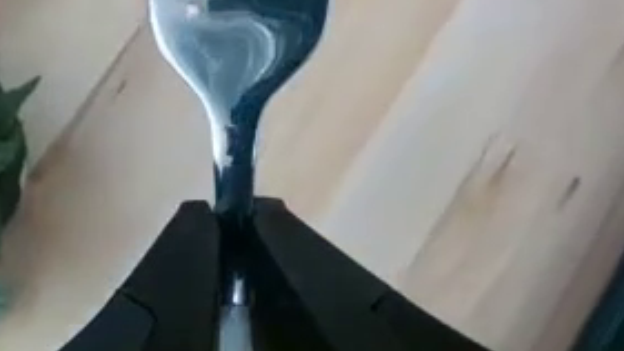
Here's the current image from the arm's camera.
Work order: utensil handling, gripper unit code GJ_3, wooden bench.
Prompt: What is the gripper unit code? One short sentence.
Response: The gripper unit code is GJ_3.

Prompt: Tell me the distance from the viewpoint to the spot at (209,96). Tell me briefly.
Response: I'd estimate 9.9 centimetres.

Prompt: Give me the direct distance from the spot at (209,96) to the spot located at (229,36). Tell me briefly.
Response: I'd say 0.9 centimetres.

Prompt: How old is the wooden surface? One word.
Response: Unknown

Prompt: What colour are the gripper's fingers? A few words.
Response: They are black.

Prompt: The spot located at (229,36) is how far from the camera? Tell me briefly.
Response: I'd estimate 9.6 centimetres.

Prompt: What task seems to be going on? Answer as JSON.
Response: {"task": "holding a shiny metal utensil over a wooden surface"}

